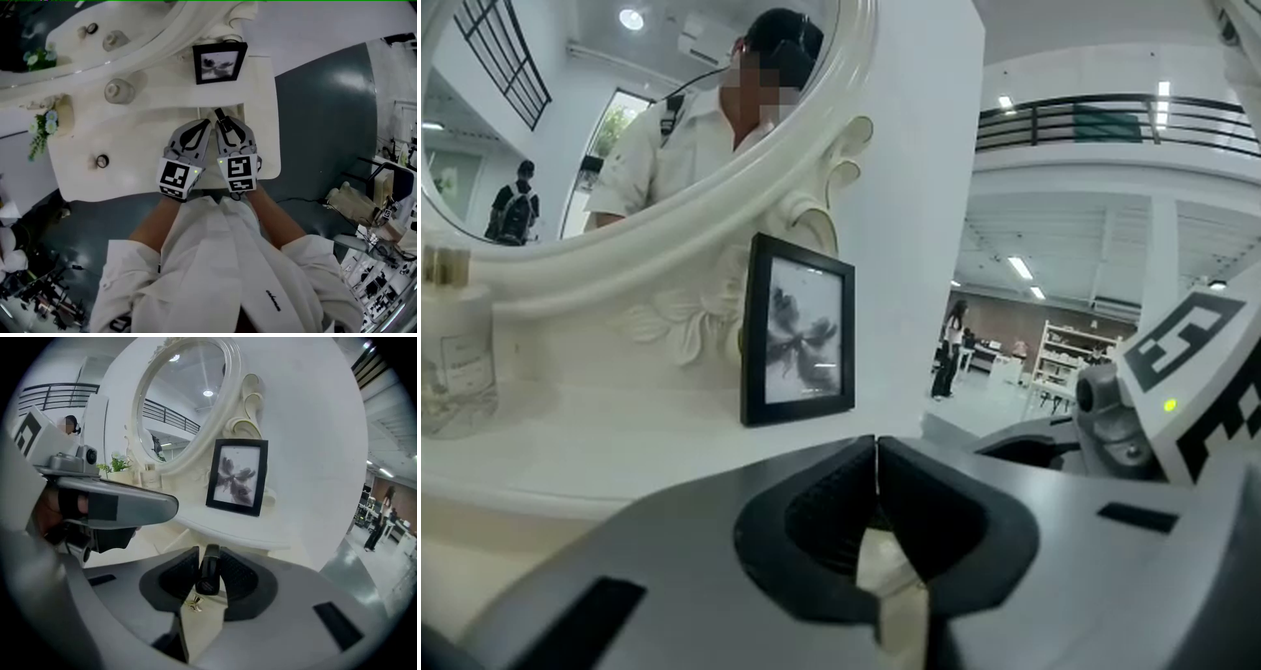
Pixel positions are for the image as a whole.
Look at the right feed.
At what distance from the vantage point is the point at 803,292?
0.23m

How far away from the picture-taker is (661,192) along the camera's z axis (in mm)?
174

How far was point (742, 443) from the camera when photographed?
0.17m

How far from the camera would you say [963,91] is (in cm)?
39.4

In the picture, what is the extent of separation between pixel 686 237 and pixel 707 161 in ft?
0.28

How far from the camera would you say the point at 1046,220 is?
233.4 cm

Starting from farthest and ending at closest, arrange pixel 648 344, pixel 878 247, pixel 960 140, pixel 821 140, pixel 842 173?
pixel 960 140 → pixel 878 247 → pixel 842 173 → pixel 821 140 → pixel 648 344

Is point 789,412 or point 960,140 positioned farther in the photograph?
point 960,140

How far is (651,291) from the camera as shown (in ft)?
0.56

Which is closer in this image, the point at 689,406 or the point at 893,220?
the point at 689,406

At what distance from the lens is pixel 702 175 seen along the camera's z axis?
185 mm

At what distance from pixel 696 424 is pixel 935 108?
1.997ft

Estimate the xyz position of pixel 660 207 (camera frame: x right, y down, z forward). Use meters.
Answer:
(-0.137, -0.090, 0.152)

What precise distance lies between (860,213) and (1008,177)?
2.70 metres

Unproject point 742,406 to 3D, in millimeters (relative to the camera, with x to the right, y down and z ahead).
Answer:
(-76, 55, 186)

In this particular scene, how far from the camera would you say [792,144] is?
19.2cm

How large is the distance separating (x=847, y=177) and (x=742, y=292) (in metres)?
0.17
